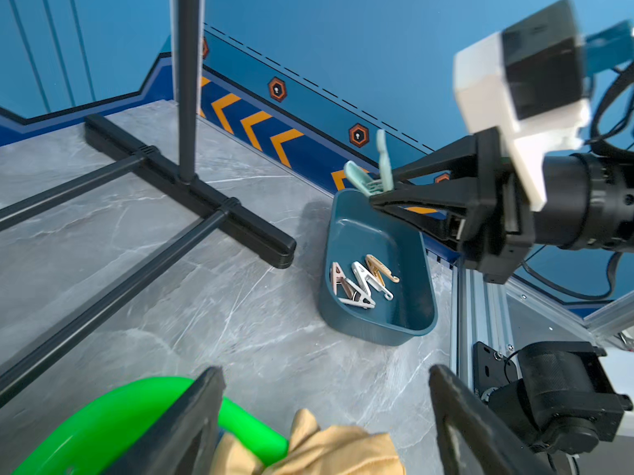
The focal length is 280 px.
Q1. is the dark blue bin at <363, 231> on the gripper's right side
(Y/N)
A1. Y.

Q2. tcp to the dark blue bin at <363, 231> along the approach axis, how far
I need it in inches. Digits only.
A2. 16.1

